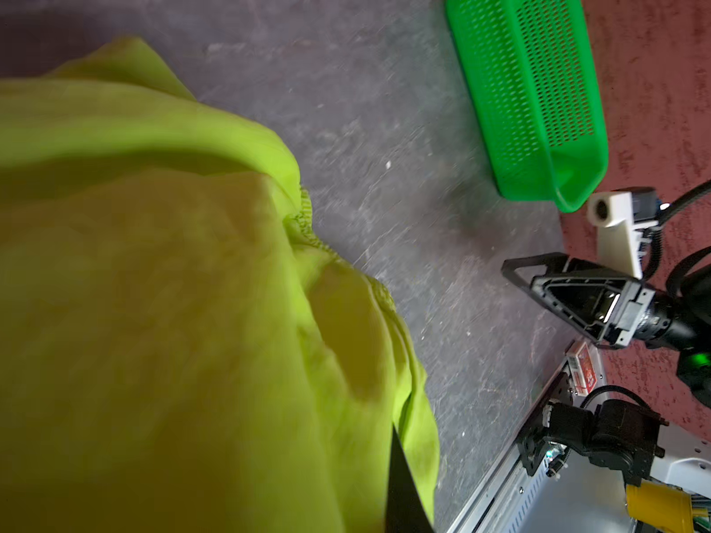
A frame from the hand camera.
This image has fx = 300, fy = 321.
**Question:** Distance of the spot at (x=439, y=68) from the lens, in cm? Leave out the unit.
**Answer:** 41.9

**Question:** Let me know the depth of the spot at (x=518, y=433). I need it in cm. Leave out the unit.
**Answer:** 48.6

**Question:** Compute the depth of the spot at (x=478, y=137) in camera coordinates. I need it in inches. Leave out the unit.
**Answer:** 18.4

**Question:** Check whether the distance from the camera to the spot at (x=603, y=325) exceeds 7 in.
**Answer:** yes

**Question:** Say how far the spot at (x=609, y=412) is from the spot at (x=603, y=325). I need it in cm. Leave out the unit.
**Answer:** 26.5

